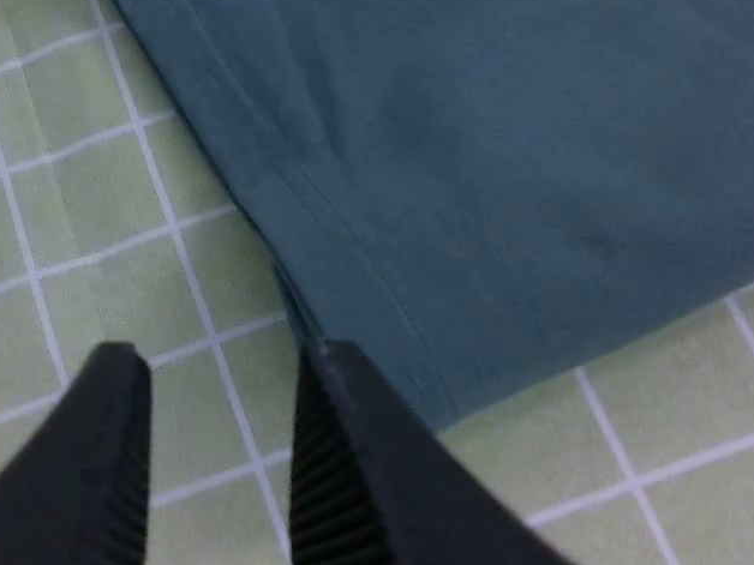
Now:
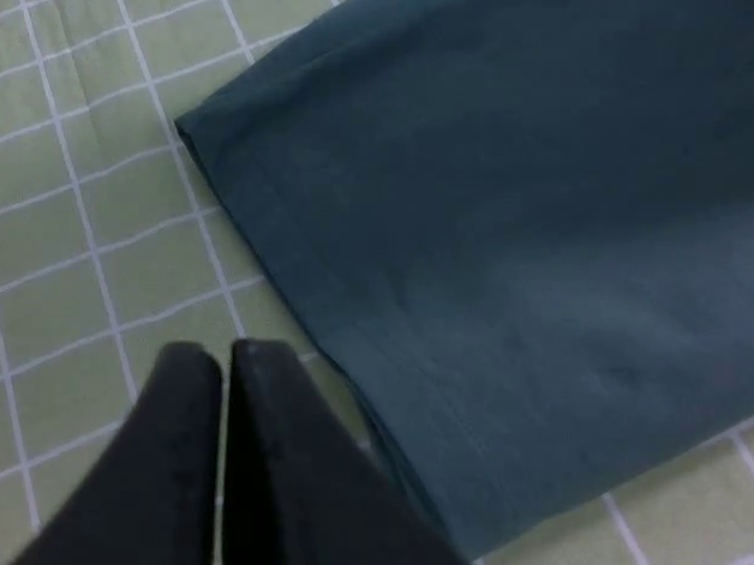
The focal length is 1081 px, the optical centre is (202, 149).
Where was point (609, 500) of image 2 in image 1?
[579, 375]
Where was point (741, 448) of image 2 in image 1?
[737, 315]
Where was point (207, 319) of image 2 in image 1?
[114, 161]
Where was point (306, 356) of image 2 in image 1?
[222, 209]
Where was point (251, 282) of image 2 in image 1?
[161, 118]
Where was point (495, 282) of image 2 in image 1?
[455, 122]
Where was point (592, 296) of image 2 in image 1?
[571, 142]
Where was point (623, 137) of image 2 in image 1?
out of view
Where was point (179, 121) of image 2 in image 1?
out of view
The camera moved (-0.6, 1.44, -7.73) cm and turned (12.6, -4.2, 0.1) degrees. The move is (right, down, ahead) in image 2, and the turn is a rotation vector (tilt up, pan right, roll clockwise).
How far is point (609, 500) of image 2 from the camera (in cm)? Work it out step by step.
Match in image 1: (579, 375)
Lens distortion: small
With the camera's turn undone = (579, 375) rotated by (-12.6, 4.2, -0.1) degrees = (704, 650)
Parallax in y = 650 - 500 = 150 px
Pixels from centre = 650 - 149 = 501 px
Depth = (focal length · move down - pixels from centre · move ahead) / parallax = (1081 · 1.44 - 501 · (-7.73)) / 150 = (1556.64 - (-3872.73)) / 150 = 5429.37 / 150 = 36.2 cm
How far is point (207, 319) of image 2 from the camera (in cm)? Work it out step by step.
Match in image 1: (114, 161)
Lens distortion: small
With the camera's turn undone = (114, 161) rotated by (-12.6, 4.2, -0.1) degrees = (193, 403)
Parallax in y = 403 - 319 = 84 px
Pixels from centre = 403 - 149 = 254 px
Depth = (focal length · move down - pixels from centre · move ahead) / parallax = (1081 · 1.44 - 254 · (-7.73)) / 84 = (1556.64 - (-1963.42)) / 84 = 3520.06 / 84 = 41.9 cm
